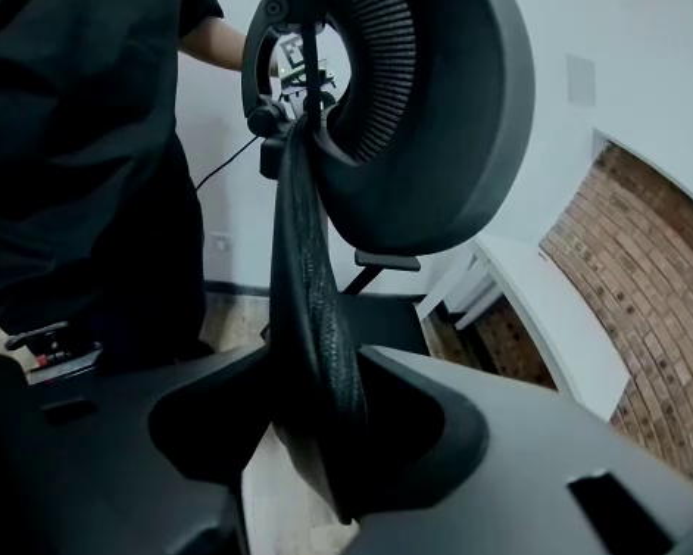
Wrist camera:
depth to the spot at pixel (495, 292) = 118.2 centimetres.
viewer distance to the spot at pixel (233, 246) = 88.6 centimetres.
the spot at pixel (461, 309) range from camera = 135.7 centimetres.
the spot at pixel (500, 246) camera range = 82.4 centimetres.
